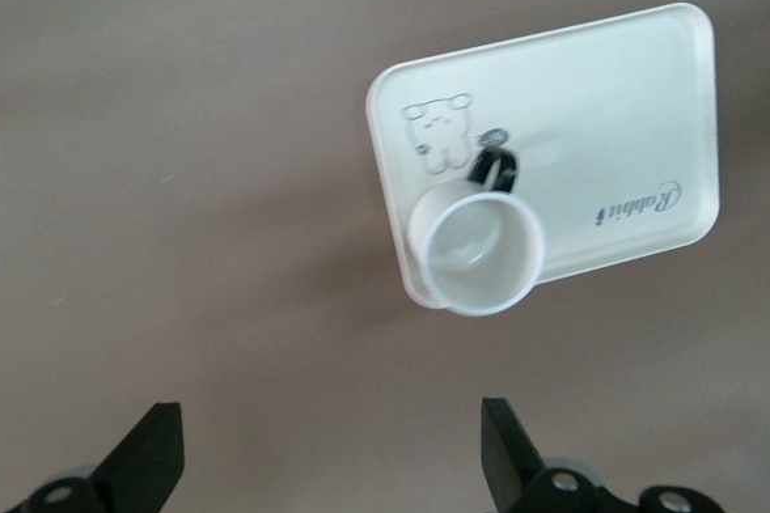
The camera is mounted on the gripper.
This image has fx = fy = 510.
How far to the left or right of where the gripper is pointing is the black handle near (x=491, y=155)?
I need to move sideways to line up with the black handle near (x=491, y=155), and the move is 4.5 in to the right.
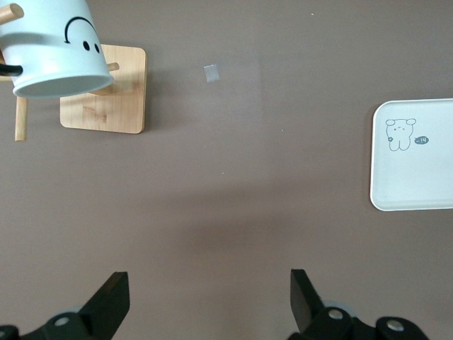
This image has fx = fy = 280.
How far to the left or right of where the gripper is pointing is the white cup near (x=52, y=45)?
I need to move sideways to line up with the white cup near (x=52, y=45), and the move is 5.8 in to the left.
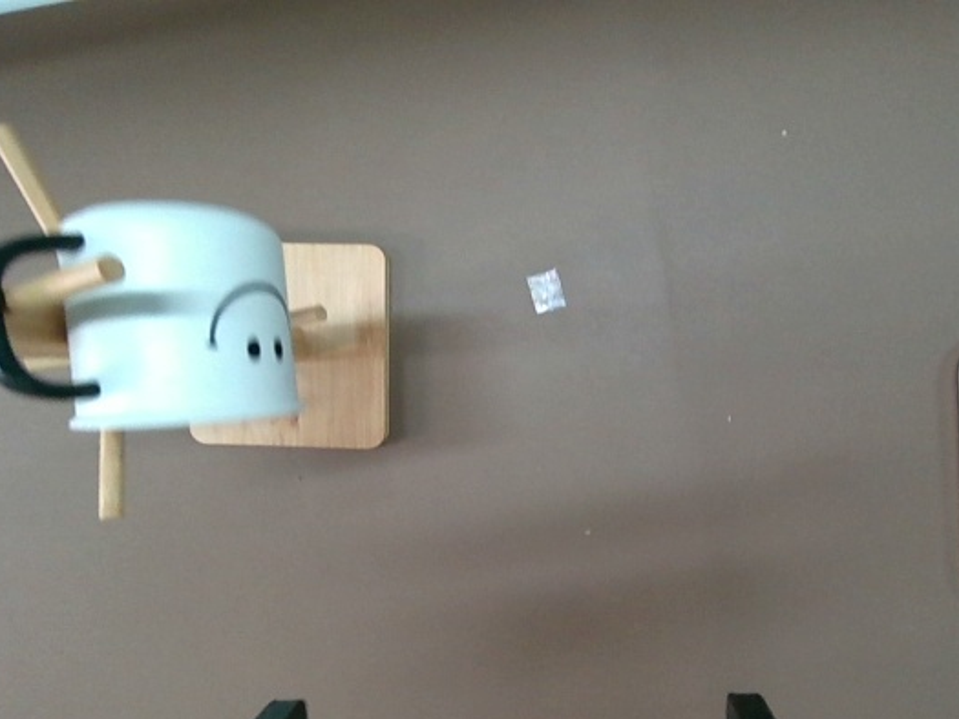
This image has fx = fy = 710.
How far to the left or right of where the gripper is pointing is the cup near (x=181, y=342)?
I need to move sideways to line up with the cup near (x=181, y=342), and the move is 5.6 in to the left.
